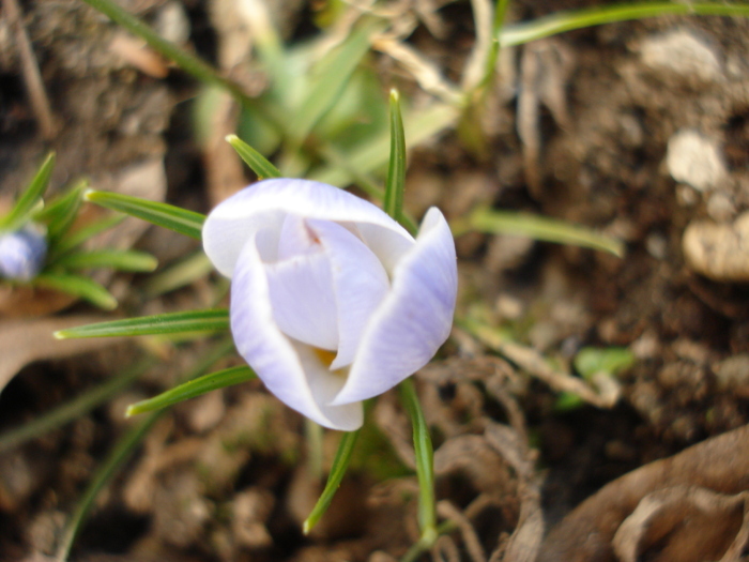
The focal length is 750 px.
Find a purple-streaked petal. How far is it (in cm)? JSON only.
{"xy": [296, 202], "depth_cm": 8.7}
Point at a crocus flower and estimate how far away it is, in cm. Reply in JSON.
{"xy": [330, 292], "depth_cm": 8.9}
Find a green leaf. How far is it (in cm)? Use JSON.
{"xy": [121, 457], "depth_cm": 12.2}
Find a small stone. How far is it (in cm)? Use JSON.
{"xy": [682, 57], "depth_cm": 12.3}
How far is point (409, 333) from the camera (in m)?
0.086
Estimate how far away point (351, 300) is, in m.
0.087
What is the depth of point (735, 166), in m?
0.116
